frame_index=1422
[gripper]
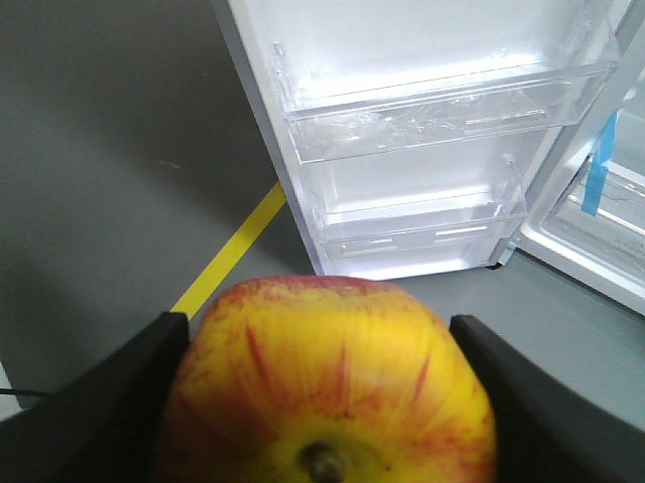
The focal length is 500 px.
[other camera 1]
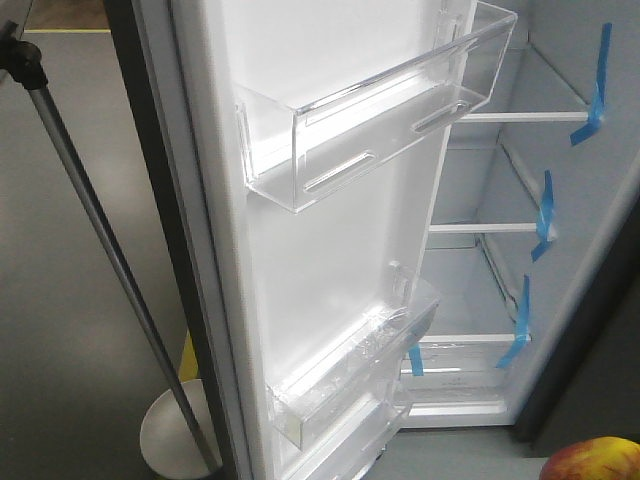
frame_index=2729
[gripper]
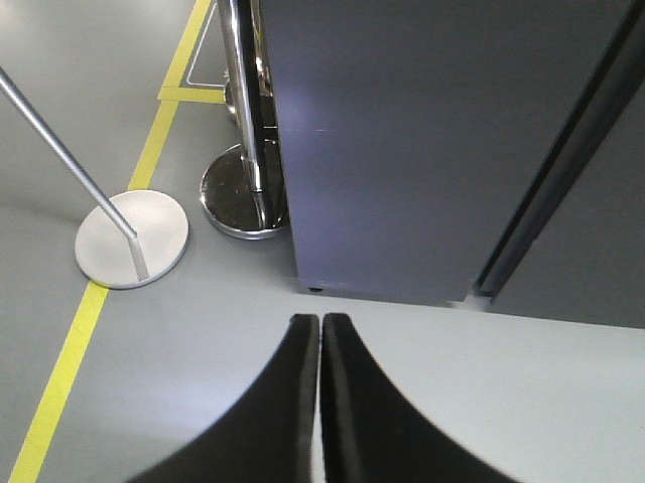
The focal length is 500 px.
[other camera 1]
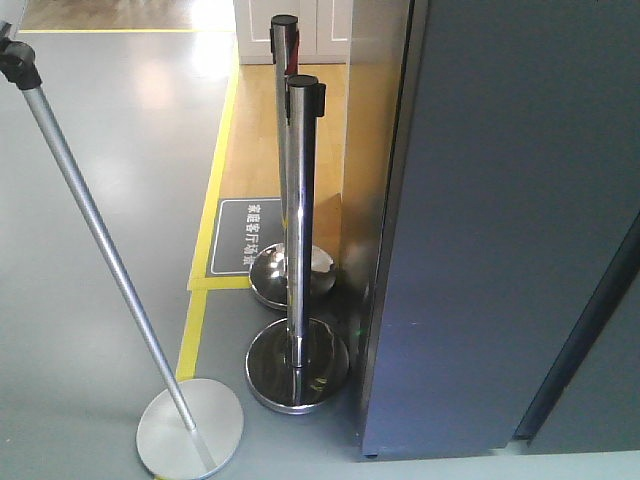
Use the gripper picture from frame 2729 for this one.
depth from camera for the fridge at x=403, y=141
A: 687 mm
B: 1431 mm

A

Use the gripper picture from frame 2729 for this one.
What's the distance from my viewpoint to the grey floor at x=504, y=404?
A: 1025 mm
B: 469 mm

A

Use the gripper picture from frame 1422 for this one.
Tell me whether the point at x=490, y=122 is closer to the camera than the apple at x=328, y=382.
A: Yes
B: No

B

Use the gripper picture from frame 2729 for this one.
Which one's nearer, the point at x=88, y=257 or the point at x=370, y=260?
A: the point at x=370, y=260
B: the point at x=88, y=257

A

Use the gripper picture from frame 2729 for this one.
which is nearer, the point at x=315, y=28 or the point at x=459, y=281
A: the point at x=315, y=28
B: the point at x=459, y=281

A

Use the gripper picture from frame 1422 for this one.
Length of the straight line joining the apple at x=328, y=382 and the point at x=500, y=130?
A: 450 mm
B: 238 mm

A

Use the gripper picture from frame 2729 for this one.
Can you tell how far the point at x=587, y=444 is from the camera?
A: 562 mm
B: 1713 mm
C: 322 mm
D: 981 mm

D

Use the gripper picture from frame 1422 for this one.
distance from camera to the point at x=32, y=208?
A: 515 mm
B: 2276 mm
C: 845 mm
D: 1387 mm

D

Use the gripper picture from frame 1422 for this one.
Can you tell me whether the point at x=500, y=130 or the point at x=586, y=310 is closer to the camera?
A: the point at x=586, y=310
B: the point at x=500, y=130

B

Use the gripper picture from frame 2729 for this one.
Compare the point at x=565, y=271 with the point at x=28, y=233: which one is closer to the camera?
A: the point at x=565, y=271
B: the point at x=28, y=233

A

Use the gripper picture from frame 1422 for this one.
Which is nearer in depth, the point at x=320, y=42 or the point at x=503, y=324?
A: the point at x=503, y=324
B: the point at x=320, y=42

B

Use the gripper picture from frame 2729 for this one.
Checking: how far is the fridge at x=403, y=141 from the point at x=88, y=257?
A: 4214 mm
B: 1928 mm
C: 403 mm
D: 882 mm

D

